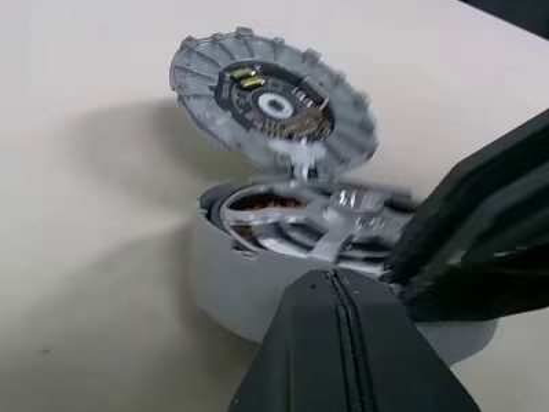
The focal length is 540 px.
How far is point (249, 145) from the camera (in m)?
0.20
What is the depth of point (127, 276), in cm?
17.3
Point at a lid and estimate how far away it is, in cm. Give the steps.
Pixel: (264, 95)
Edges: (182, 44), (367, 158)
Size in the image = sqrt((367 - 182)^2 + (158 - 44)^2) = 217 px
Actual size ≈ 8.9 cm
Distance = focal length * actual size / size in the image = 540 * 8.9 / 217 = 22.1 cm
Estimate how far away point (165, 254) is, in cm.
18.5
